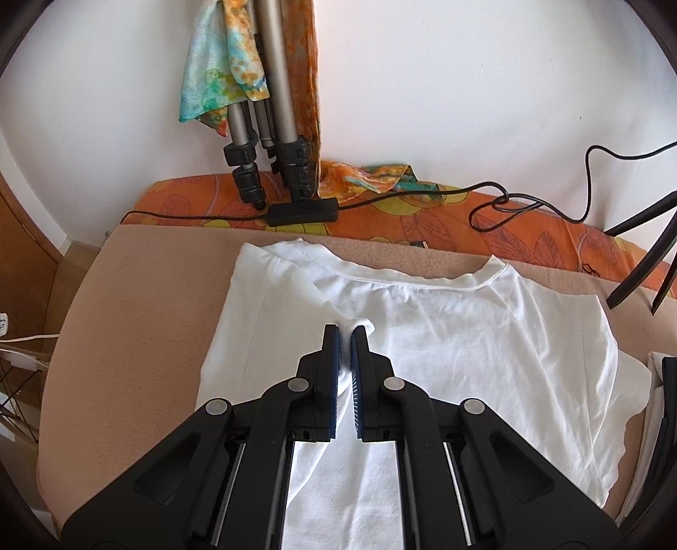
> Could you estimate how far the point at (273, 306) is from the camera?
17.3 cm
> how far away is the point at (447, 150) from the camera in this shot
21.4 cm
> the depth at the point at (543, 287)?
17.0 cm
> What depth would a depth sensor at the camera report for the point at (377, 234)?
21.2 cm
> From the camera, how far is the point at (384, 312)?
16.9 cm
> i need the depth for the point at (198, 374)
15.2 cm
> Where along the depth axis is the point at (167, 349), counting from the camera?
16.3 cm
